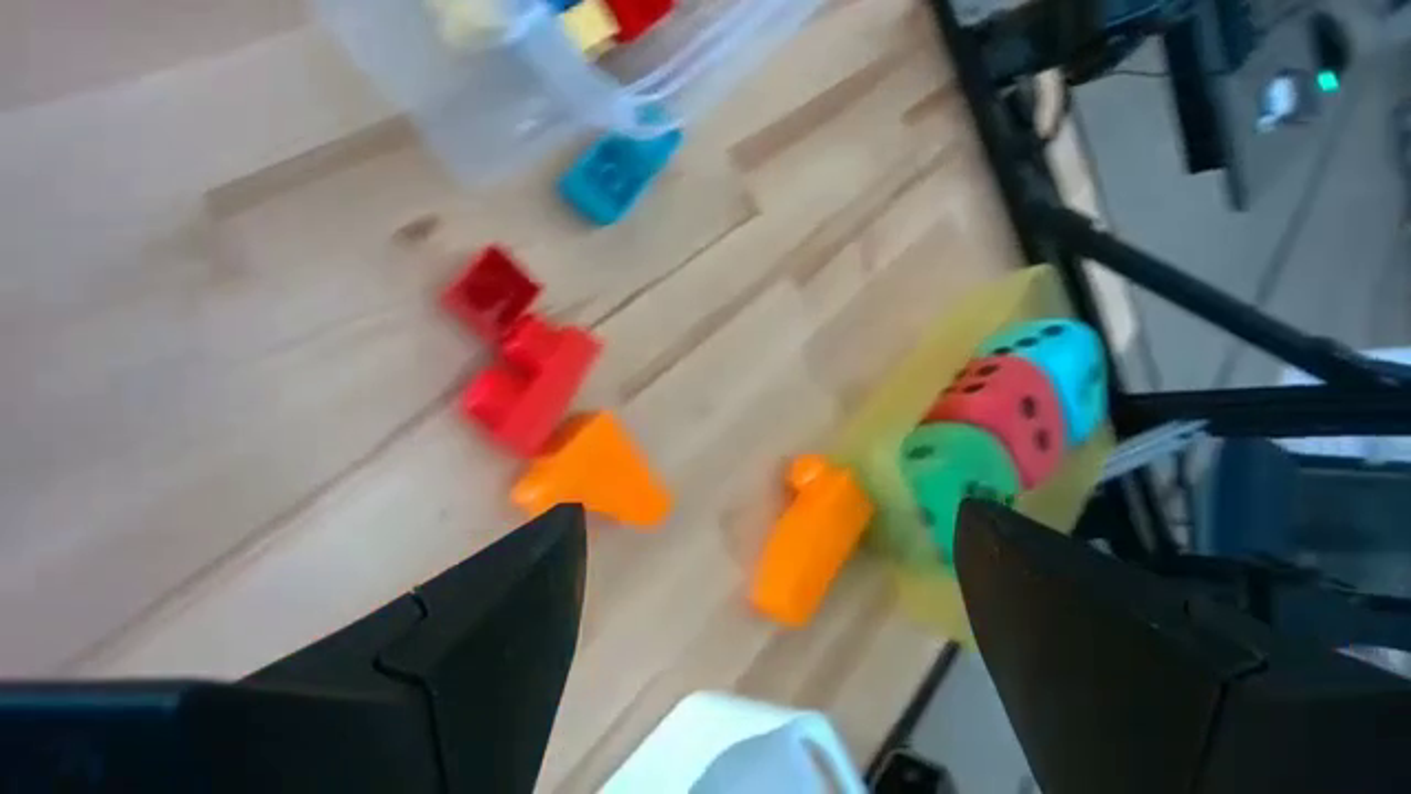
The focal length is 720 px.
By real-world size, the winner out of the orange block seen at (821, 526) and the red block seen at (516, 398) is the orange block.
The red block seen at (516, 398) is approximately 3.7 centimetres in width.
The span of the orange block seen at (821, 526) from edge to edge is 4.9 centimetres.
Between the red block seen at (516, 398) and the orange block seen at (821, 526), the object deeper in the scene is the orange block.
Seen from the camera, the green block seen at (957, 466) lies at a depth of 45.0 centimetres.
